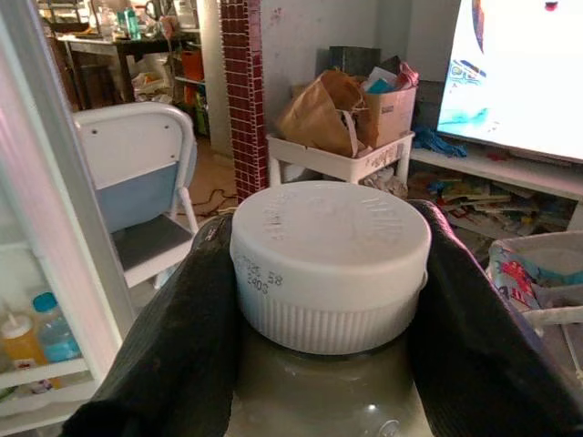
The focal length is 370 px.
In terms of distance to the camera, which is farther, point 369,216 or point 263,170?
point 263,170

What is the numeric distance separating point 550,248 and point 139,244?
1142 millimetres

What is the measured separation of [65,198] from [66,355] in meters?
0.256

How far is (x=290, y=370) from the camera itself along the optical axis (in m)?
0.066

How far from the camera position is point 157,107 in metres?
0.744

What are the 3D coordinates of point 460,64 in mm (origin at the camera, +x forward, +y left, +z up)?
(1489, -692, 610)

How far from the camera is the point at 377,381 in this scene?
6.8cm

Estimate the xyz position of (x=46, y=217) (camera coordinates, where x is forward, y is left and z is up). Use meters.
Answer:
(0.472, 0.311, -0.003)

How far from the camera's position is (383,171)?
149.0 cm

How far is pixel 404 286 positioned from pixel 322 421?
2.9 centimetres

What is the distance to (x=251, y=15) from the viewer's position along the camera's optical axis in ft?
4.389

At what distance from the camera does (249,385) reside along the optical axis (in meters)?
0.070

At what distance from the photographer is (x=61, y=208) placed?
0.499m

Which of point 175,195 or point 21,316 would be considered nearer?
point 21,316

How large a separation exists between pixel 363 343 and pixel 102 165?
2.512ft

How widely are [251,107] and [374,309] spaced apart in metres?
1.496

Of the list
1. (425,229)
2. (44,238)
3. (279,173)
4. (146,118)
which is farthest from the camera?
(279,173)

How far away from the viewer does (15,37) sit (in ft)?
1.387

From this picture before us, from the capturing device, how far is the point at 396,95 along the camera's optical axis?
1358 mm

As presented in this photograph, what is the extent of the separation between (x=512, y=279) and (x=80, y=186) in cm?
103.5

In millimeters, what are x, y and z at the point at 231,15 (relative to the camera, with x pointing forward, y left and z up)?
(1363, 215, 740)

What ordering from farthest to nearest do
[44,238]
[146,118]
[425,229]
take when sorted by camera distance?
[146,118]
[44,238]
[425,229]
